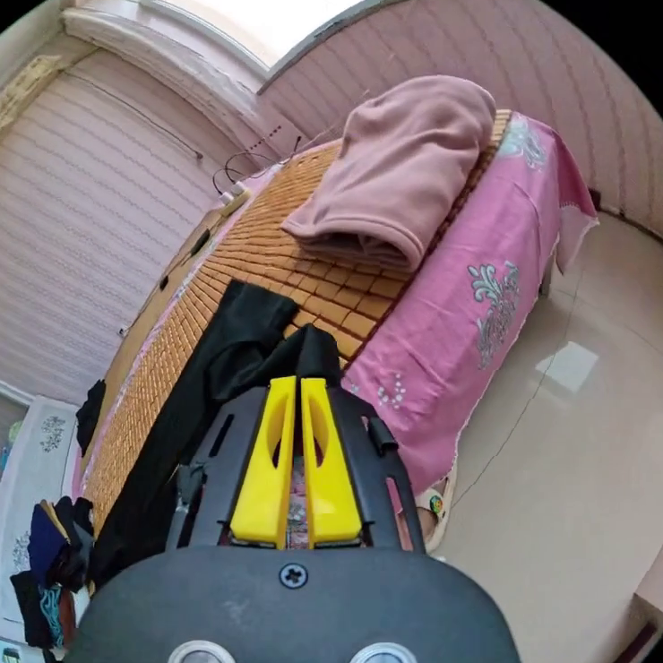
(1) Find the difference in distance from the camera, point (x=121, y=235) versus the folded pink garment @ (x=401, y=173). (Unit: cm) No need to be exact.
Solution: 109 cm
(2) From the camera, how far is the pink sheet @ (x=474, y=299) (cm)? No need to be exact.
Solution: 24 cm
(3) How far back from the lens is point (x=192, y=192) (cm)? No need to be exact.
Solution: 157 cm
